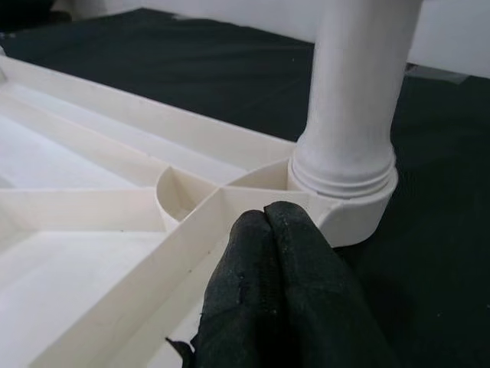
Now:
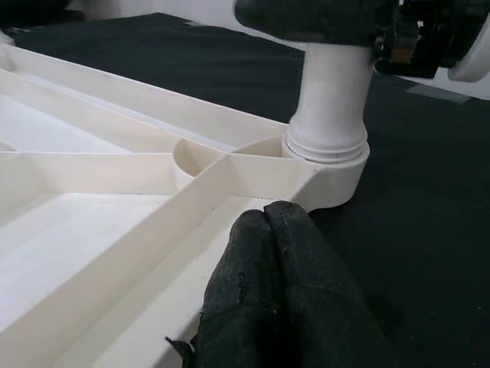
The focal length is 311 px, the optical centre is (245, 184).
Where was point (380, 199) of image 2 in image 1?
[407, 229]
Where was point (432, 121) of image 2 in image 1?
[459, 123]
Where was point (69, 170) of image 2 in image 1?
[39, 209]
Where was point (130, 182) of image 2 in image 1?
[111, 220]
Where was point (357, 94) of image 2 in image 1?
[381, 114]
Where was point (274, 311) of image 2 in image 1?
on the gripper
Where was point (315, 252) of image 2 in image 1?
on the gripper
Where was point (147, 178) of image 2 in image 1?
[130, 215]
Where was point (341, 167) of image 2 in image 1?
[362, 201]
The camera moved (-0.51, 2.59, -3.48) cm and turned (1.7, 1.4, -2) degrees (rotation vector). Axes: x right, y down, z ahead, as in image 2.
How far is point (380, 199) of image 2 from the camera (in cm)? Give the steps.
Match in image 1: (407, 229)
Lens distortion: small
Corrected for the turn = (407, 229) rotated by (-1.7, -1.4, 2) degrees = (396, 243)
Disparity in y = 243 - 199 = 44 px
Pixels from centre = 243 - 184 = 59 px
Depth = (focal length * move down - pixels from centre * move ahead) / disparity = (311 * 2.59 - 59 * (-3.48)) / 44 = (805.49 - (-205.32)) / 44 = 1010.81 / 44 = 23.0 cm
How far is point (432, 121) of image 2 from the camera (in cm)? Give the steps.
Match in image 1: (459, 123)
Lens distortion: small
Corrected for the turn = (459, 123) rotated by (-1.7, -1.4, 2) degrees = (449, 141)
Disparity in y = 141 - 121 = 20 px
Pixels from centre = 141 - 184 = -43 px
Depth = (focal length * move down - pixels from centre * move ahead) / disparity = (311 * 2.59 - (-43) * (-3.48)) / 20 = (805.49 - 149.64) / 20 = 655.85 / 20 = 32.8 cm
